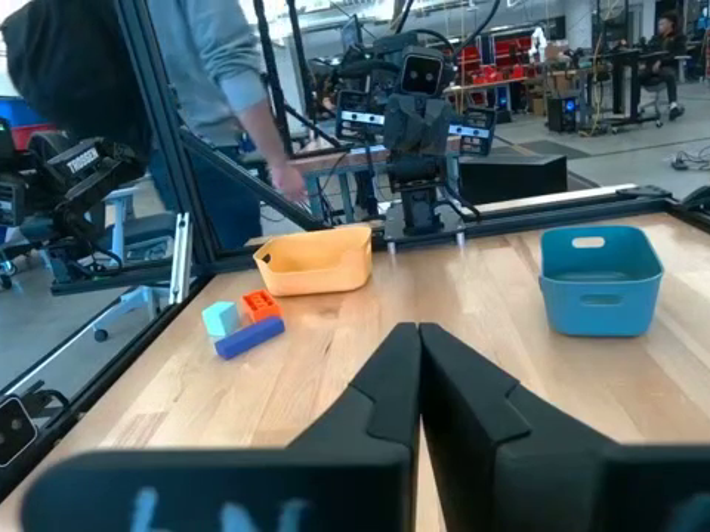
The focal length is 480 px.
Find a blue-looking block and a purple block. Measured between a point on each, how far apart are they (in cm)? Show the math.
Blue-looking block: at (219, 316), depth: about 55.1 cm
Purple block: at (268, 327), depth: about 53.5 cm
Gap across the image: about 6.1 cm
Depth gap = 55.1 - 53.5 = 1.6 cm
Straight-line distance = sqrt(gap across the image^2 + depth gap^2) = sqrt(6.1^2 + 1.6^2) = 6.3 cm
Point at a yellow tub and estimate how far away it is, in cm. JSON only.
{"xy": [301, 259], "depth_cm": 69.9}
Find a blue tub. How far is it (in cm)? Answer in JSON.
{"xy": [607, 296], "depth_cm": 41.1}
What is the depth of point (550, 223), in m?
0.732
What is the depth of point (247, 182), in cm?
73.0
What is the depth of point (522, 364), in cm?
41.5
